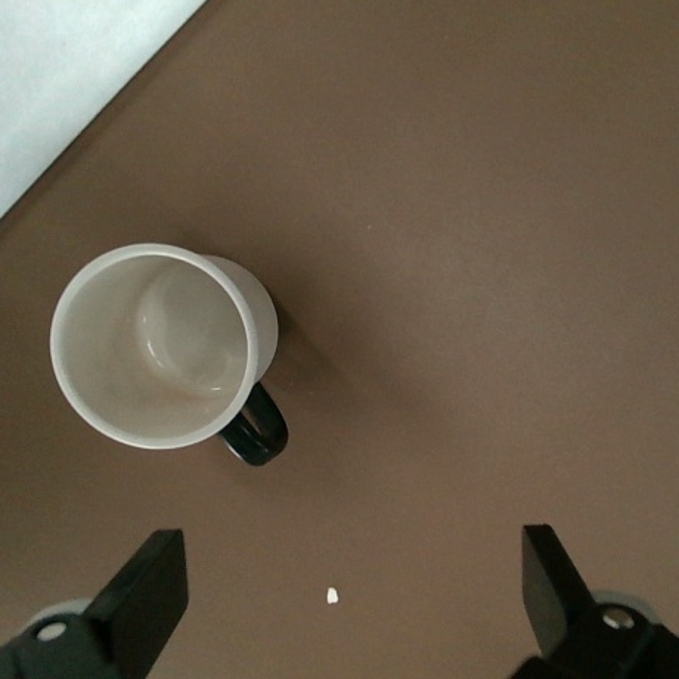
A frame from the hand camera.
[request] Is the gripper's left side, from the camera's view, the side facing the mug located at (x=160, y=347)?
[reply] yes
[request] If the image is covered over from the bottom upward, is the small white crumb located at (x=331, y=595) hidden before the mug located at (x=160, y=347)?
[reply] yes
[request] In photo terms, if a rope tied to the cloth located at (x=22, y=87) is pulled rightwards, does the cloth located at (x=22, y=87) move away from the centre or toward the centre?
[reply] toward the centre
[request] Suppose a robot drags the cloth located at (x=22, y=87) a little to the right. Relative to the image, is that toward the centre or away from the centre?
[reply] toward the centre
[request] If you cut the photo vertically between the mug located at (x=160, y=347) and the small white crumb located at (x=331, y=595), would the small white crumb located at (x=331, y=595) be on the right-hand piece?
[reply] yes
